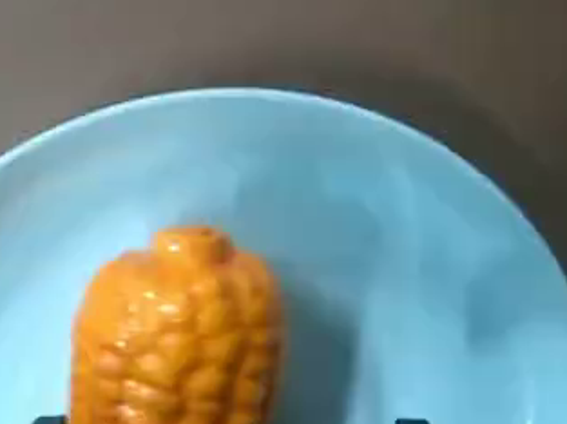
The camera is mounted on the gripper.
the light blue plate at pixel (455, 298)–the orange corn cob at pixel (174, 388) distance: 8cm
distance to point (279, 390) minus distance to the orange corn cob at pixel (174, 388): 5cm
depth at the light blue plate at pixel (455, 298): 18cm
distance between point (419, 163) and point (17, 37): 10cm
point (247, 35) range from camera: 17cm
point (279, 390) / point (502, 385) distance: 6cm
